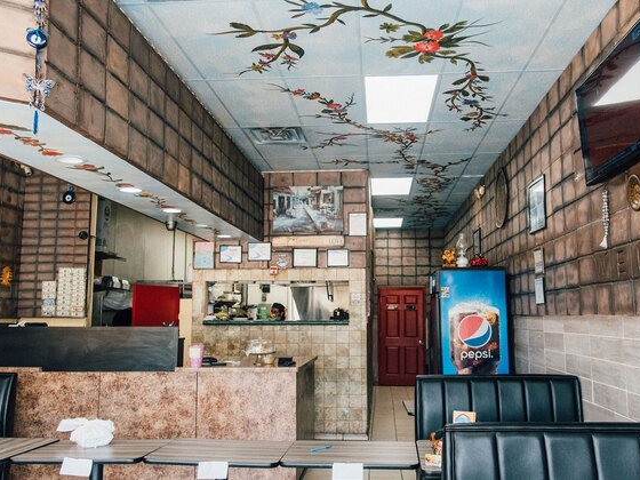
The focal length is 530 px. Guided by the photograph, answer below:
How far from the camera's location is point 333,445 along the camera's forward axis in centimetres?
301

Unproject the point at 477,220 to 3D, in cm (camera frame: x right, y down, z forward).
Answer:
(236, -30, 785)

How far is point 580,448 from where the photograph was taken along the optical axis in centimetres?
198

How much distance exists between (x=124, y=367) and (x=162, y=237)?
625cm

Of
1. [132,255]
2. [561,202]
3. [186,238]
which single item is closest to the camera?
[561,202]

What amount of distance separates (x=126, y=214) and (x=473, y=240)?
219 inches

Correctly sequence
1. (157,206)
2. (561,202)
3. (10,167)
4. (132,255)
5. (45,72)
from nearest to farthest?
(45,72)
(561,202)
(157,206)
(10,167)
(132,255)

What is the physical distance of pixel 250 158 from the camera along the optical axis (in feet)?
21.8

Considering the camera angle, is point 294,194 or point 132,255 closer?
point 294,194

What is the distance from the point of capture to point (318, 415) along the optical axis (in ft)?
22.3

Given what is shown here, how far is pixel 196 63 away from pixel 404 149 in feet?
9.40

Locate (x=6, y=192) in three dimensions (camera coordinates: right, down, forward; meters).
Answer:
(-3.96, -0.60, 6.90)

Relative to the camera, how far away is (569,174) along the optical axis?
3983 millimetres

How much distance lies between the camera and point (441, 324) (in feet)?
18.3

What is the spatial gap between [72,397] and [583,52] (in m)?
4.73

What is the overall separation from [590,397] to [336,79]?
305 centimetres

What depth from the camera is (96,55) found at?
3.12 metres

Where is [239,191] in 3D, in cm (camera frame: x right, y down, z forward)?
(-92, -56, 615)

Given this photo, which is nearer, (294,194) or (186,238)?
(294,194)

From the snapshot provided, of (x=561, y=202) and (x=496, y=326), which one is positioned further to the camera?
(x=496, y=326)

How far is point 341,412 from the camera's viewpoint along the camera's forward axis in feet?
22.3

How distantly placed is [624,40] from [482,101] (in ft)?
6.35

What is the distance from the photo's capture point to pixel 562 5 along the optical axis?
3245 millimetres
